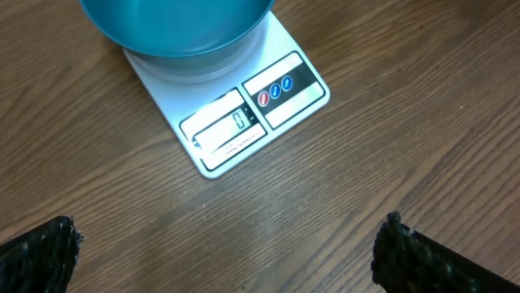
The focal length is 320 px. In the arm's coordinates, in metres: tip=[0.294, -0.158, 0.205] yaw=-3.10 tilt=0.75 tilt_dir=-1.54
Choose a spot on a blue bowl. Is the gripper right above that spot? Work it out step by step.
Blue bowl: at (175, 1)
Going straight down, the gripper lands at: (227, 223)
Gap right in the image: about -0.055 m
Gap up in the image: about 0.211 m
Image right, in the arm's axes = (cos(yaw), sin(yaw)) = (cos(-3.10), sin(-3.10)) = (-0.999, -0.042)
Image up, in the arm's axes = (-sin(yaw), cos(yaw)) = (0.042, -0.999)
Move = gap right * image right + gap up * image up = -0.055 * (-0.999, -0.042) + 0.211 * (0.042, -0.999) = (0.064, -0.208) m
New position = tip + move = (0.294, -0.158) + (0.064, -0.208) = (0.358, -0.366) m
Length of the move = sqrt(0.064^2 + (-0.208)^2) = 0.218 m
Lined up (within 0.02 m)? 0.218 >= 0.02, so no
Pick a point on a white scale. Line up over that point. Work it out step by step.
White scale: at (231, 103)
Going straight down, the gripper lands at: (227, 223)
Gap right in the image: about 0.003 m
Gap up in the image: about 0.113 m
Image right, in the arm's axes = (cos(yaw), sin(yaw)) = (cos(-3.10), sin(-3.10)) = (-0.999, -0.042)
Image up, in the arm's axes = (-sin(yaw), cos(yaw)) = (0.042, -0.999)
Move = gap right * image right + gap up * image up = 0.003 * (-0.999, -0.042) + 0.113 * (0.042, -0.999) = (0.002, -0.113) m
New position = tip + move = (0.294, -0.158) + (0.002, -0.113) = (0.296, -0.271) m
Length of the move = sqrt(0.002^2 + (-0.113)^2) = 0.113 m
Lined up already (within 0.02 m)? 0.113 >= 0.02, so no
